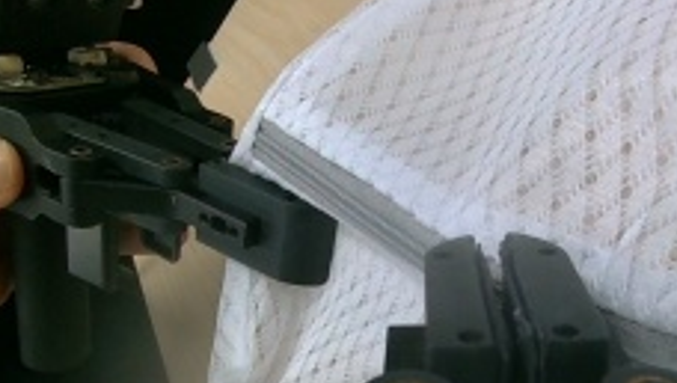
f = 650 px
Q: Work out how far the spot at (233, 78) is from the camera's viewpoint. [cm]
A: approximately 41.7 cm
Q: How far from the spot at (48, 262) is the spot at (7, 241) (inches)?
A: approximately 0.7 in
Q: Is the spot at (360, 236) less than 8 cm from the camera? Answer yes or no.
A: no
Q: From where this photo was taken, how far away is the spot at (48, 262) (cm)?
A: approximately 20.0 cm
